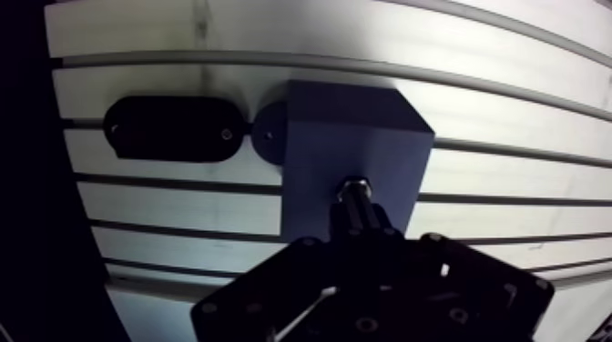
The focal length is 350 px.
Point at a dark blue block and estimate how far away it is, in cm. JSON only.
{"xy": [360, 135], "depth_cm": 16.6}
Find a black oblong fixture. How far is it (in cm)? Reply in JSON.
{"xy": [173, 128], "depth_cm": 22.5}
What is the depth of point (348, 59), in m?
0.22
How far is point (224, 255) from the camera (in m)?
0.30
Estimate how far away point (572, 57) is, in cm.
20.3
